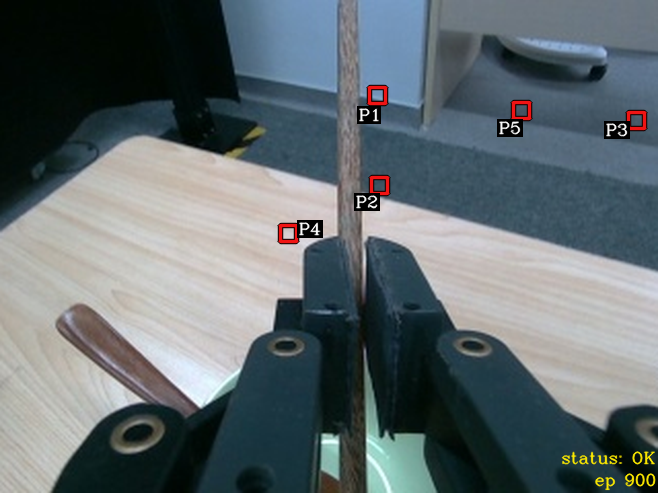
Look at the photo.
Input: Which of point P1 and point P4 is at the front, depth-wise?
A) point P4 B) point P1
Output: A
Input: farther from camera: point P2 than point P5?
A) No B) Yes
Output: A
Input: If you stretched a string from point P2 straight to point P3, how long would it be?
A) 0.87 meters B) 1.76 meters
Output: A
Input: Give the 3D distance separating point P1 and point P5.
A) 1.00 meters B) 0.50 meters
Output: B
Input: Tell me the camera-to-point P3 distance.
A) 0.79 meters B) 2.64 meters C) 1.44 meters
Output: C
